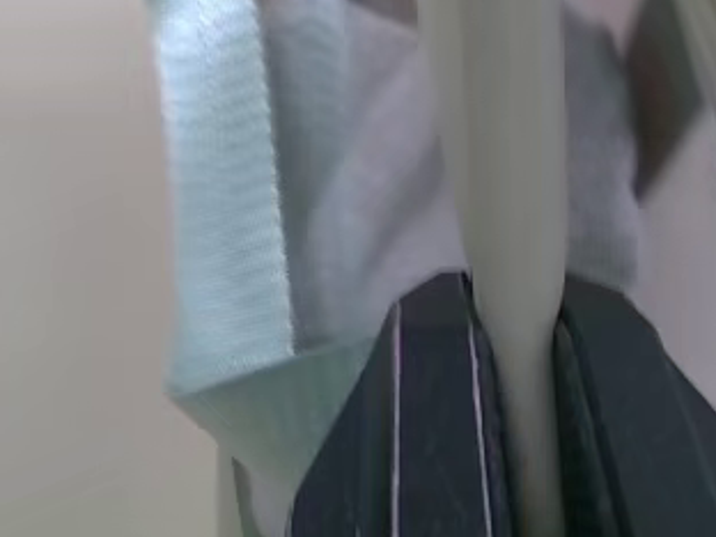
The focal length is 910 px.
Q: the point at column 538, row 448 further than 4 cm from cam
Answer yes or no.
A: Yes
Q: Depth estimate for the point at column 327, row 478, please.
A: 6.3 cm
Q: What is the Euclidean distance between the point at column 634, row 340 and the pouch at column 487, row 65?
A: 2.7 cm
